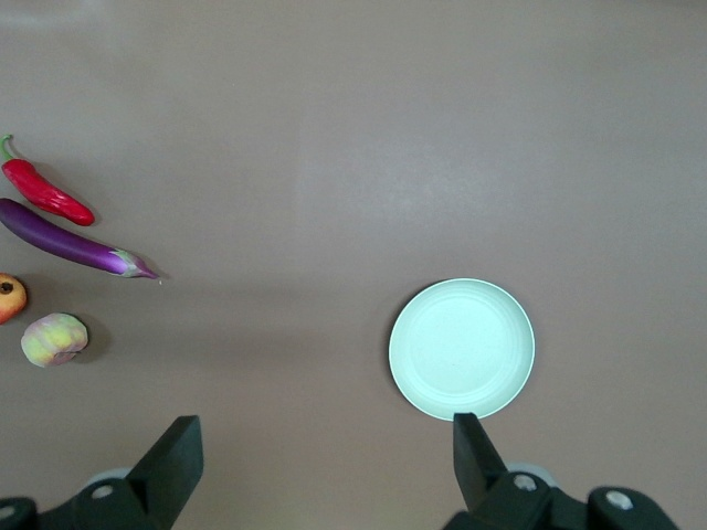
Euclidean the chili at (44,191)–the surface at (308,432) = 53 centimetres.
the chili at (44,191) distance from lens = 60 centimetres.
lens-to-surface at (498,301) distance = 66 centimetres.
the surface at (453,123) depth from viewpoint = 64 centimetres.
camera-to-surface at (507,347) distance = 67 centimetres.
the surface at (308,432) camera depth = 68 centimetres.
distance camera to the surface at (294,490) = 69 centimetres.
